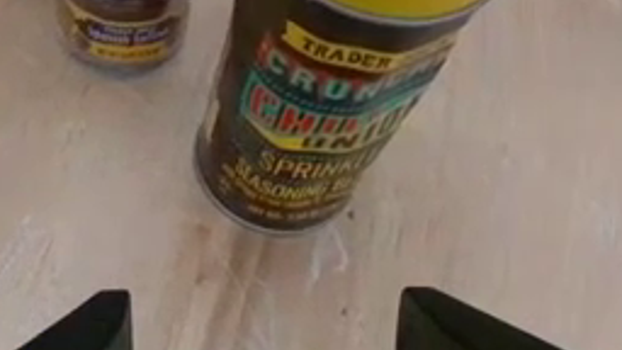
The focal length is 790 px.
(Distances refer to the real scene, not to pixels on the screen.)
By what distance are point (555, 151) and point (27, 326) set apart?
0.174 m

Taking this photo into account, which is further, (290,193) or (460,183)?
(460,183)

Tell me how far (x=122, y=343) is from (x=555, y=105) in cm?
22.0

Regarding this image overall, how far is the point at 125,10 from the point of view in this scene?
0.215 m

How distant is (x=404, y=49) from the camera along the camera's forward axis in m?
0.154

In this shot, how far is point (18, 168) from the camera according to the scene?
219 mm

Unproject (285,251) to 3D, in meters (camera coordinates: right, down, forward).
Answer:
(-0.008, 0.022, 0.229)

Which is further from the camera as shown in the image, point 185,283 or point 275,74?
point 185,283

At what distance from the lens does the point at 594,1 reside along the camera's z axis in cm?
30.7

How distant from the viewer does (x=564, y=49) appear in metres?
0.293

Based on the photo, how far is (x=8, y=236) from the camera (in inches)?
8.23

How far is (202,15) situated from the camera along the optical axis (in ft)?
0.859

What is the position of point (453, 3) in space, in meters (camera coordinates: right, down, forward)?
(0.024, -0.030, 0.147)

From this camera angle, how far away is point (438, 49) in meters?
0.159

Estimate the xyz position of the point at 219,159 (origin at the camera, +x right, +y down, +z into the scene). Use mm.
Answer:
(-25, -4, 212)

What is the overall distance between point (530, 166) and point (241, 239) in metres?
0.099

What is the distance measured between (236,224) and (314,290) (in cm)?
2.9

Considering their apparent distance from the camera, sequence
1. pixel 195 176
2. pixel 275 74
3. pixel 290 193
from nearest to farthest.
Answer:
1. pixel 275 74
2. pixel 290 193
3. pixel 195 176

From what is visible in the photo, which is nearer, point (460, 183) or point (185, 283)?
point (185, 283)

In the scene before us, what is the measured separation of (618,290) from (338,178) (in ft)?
0.335

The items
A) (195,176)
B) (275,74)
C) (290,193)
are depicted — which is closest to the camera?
(275,74)

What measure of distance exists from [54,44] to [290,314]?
0.112 meters

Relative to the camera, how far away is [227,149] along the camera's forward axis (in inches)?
8.11
